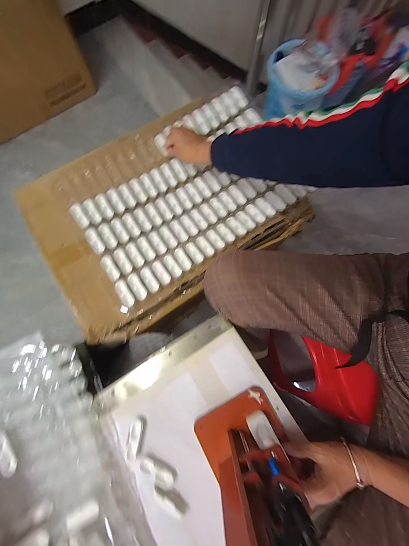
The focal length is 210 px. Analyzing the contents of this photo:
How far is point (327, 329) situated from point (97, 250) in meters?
0.514

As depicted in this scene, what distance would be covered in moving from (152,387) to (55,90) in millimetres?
1514

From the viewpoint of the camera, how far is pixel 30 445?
362 millimetres

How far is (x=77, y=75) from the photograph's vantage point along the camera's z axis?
1104 millimetres

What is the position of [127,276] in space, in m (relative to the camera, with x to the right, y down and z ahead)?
(-0.180, 0.007, 0.495)

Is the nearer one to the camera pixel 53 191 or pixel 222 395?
pixel 222 395

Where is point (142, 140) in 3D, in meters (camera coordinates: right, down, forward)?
(-0.168, -0.362, 0.579)

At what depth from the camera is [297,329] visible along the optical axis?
0.395m

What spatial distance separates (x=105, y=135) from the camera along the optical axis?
1.143 m

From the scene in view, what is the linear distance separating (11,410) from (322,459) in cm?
51.9

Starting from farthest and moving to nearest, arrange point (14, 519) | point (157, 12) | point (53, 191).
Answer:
point (157, 12), point (53, 191), point (14, 519)

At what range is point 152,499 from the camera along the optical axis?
35.2 centimetres

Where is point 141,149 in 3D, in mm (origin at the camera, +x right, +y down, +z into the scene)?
(-172, -335, 578)

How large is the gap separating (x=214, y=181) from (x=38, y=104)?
3.983 feet

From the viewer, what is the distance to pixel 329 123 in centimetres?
24.0

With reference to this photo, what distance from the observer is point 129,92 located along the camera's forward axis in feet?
3.986

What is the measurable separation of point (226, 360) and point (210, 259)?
0.225 m

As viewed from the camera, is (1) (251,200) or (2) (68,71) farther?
(2) (68,71)

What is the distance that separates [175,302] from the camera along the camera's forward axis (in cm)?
48.2

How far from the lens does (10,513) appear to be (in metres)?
0.336

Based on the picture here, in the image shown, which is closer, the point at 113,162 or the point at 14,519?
the point at 14,519

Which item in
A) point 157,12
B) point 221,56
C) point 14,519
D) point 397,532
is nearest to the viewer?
point 397,532

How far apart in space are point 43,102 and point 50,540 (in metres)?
1.638
